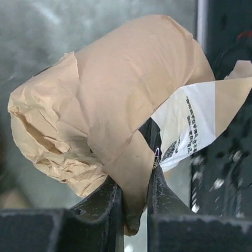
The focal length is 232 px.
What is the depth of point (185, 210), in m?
0.081
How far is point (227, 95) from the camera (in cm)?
15.0
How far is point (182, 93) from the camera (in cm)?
13.9
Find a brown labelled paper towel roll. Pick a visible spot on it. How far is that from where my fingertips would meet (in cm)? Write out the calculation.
Where the fingertips would meet: at (152, 172), depth ≈ 14.9 cm
Brown labelled paper towel roll: at (110, 113), depth ≈ 11.3 cm
Forward = object depth - fingertip depth = 11.3 - 14.9 = -3.6 cm
Right of the fingertips ≈ -2.1 cm
Down from the fingertips ≈ -3.3 cm
Total distance = √(forward² + right² + down²) = √((-3.6)² + (-2.1)² + (-3.3)²) = 5.3 cm
